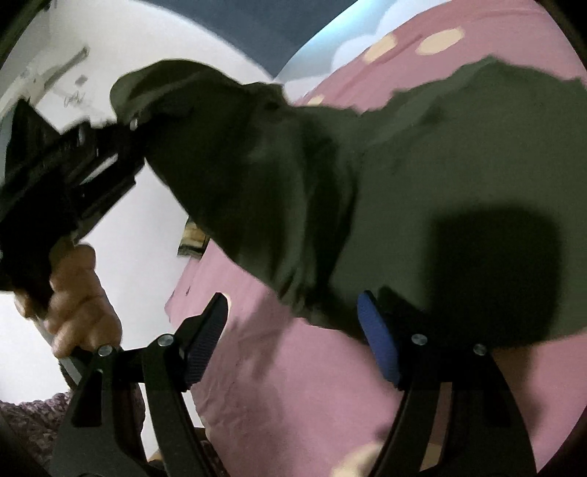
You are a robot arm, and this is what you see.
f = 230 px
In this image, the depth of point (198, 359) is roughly 7.5 centimeters.
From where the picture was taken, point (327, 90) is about 51.6 centimeters away.
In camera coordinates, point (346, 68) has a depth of 49.7 centimeters.
